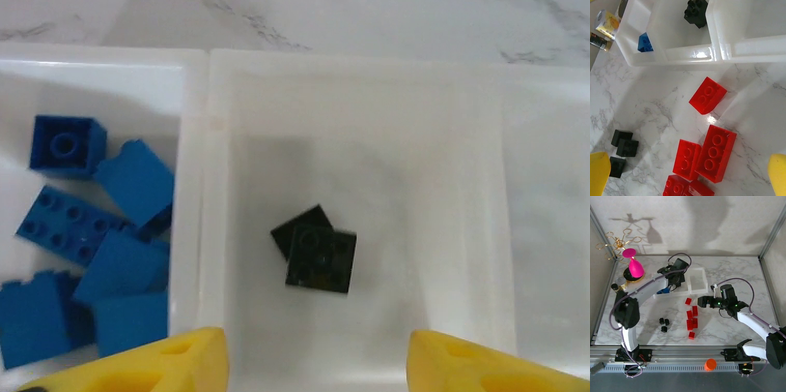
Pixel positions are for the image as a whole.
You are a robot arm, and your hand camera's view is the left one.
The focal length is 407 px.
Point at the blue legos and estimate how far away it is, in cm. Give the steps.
Pixel: (87, 257)
Opposite edges: (31, 209), (101, 242)
Size in the image = sqrt((101 - 31)^2 + (242 - 209)^2) = 77 px
Physical size ≈ 4.2 cm
Distance from the camera = focal length * physical size / size in the image = 407 * 4.2 / 77 = 22.2 cm
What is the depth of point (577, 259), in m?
0.258
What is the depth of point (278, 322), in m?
0.237
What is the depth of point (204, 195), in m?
0.168
